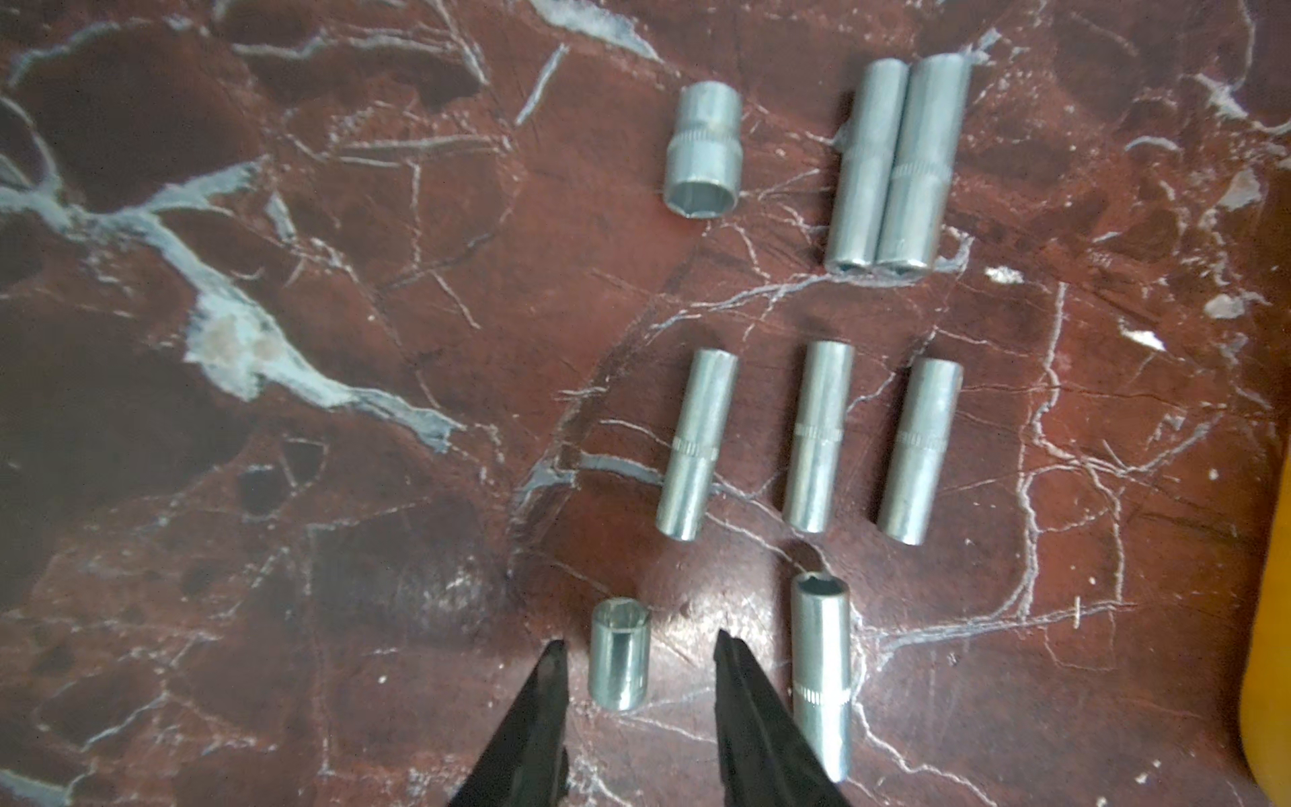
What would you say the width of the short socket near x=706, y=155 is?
1.7 cm
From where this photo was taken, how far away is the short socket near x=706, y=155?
10.0 cm
